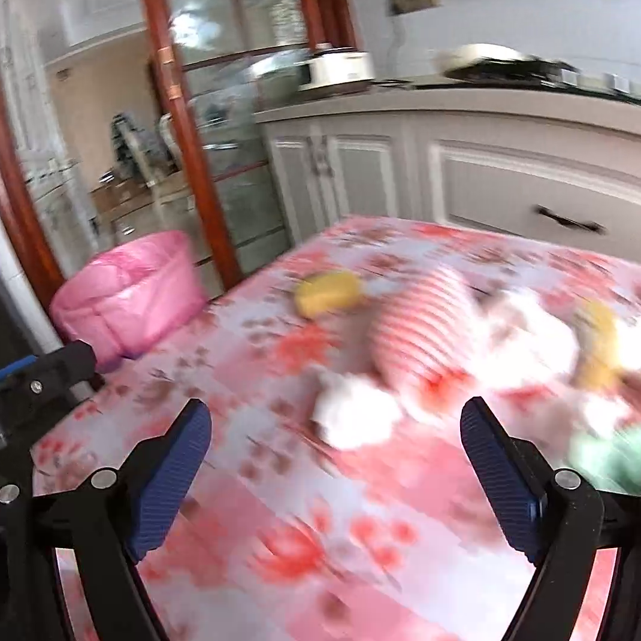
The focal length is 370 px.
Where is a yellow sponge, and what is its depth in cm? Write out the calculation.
Position in the image: (338, 290)
Edge pixels: (295, 302), (360, 283)
Size in the image = √((360 - 295)² + (302 - 283)²) = 68 px
Physical size ≈ 7.0 cm
Depth = focal length × physical size / size in the image = 370 × 7.0 / 68 = 38.1 cm
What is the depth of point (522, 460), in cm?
7.9
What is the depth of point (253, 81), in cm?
132.2
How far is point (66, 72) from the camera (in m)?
3.405
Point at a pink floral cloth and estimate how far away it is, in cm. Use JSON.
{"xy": [308, 566], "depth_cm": 18.4}
